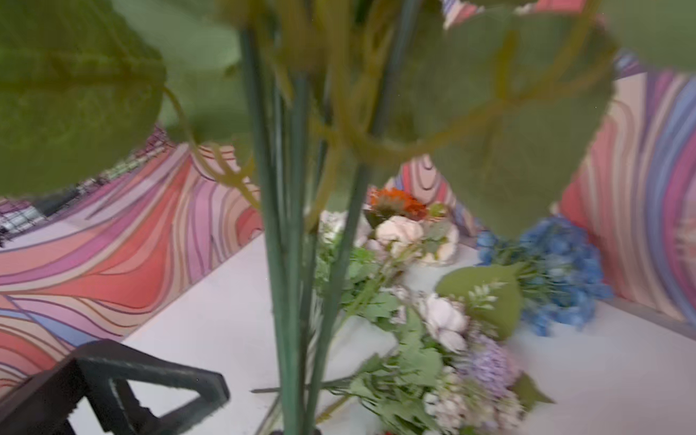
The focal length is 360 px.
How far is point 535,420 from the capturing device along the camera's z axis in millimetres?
406

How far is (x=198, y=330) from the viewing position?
0.54m

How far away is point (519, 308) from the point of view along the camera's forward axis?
46.4 centimetres

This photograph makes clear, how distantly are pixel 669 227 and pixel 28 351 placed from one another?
0.89 m

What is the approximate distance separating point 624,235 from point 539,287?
12.2cm

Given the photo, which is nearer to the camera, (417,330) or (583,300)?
(417,330)

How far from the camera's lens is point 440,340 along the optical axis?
1.242 feet

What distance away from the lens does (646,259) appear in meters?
0.50

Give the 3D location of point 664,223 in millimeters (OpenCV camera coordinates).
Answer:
(359, 10, 474)

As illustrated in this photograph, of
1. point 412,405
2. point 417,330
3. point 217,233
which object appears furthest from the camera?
point 217,233

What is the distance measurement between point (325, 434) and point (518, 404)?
213 millimetres

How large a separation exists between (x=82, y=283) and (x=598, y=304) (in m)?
0.76

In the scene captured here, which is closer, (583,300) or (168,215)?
(583,300)

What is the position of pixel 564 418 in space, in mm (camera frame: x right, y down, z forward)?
(227, 204, 407)

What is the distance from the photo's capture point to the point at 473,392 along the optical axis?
1.167 ft

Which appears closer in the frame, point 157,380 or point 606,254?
point 157,380

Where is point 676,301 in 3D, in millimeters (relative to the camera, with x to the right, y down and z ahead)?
(397, 100, 501)

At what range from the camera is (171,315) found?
1.854 feet

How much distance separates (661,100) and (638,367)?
271mm

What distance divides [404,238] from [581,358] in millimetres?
249

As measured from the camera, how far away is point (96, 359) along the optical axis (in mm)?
161

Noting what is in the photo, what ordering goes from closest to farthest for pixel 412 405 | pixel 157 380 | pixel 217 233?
pixel 157 380, pixel 412 405, pixel 217 233

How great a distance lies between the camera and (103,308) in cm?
56.0
